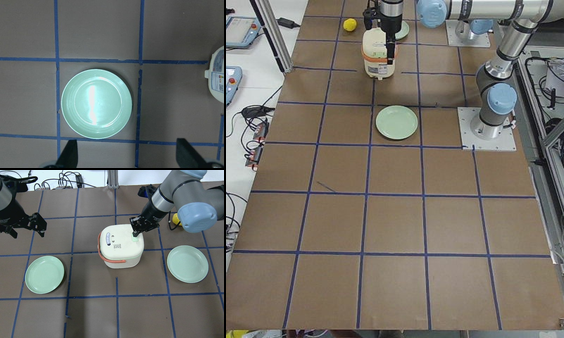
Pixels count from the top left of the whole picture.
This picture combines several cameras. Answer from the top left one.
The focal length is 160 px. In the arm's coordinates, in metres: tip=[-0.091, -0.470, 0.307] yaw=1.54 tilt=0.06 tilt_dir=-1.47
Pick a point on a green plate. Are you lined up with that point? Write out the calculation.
Green plate: pixel (96, 103)
Going straight down, the gripper lands at: (123, 92)
Offset right in the picture ≈ -0.081 m
Offset up in the picture ≈ -0.036 m
Picture right, in the arm's axes = (cos(yaw), sin(yaw)) = (cos(1.54), sin(1.54)) = (0.031, 1.000)
Picture up, in the arm's axes = (-sin(yaw), cos(yaw)) = (-1.000, 0.031)
Move = offset right × picture right + offset up × picture up = -0.081 × (0.031, 1.000) + (-0.036) × (-1.000, 0.031) = (0.033, -0.082) m
New position = tip + move = (-0.091, -0.470) + (0.033, -0.082) = (-0.058, -0.552) m
Distance to move = √(0.033² + (-0.082)²) = 0.088 m
Lined up (within 0.02 m)? 0.088 ≥ 0.02, so no
